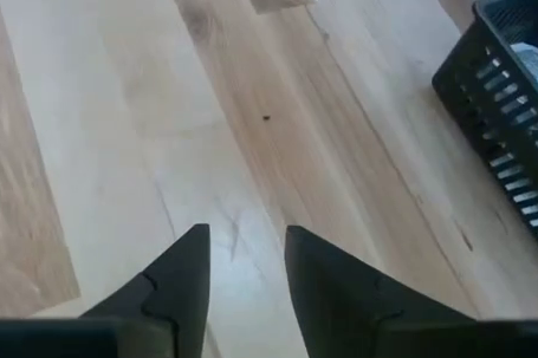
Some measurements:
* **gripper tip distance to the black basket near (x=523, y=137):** 153 millimetres
